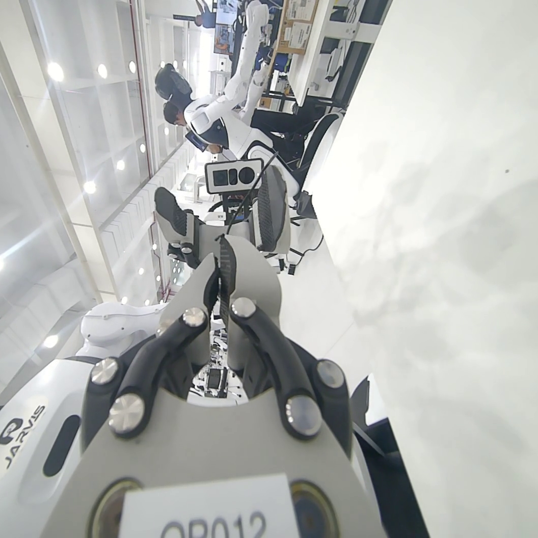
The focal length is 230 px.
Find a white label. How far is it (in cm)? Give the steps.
Position in the image: (254, 507)
Edge pixels: (123, 506), (292, 506)
Size in the image = 292 - 123 = 169 px
Physical size ≈ 3.4 cm
Depth = focal length × physical size / size in the image = 230 × 3.4 / 169 = 4.6 cm
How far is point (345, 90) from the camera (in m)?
1.389
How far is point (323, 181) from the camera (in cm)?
49.6
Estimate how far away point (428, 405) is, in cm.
17.8
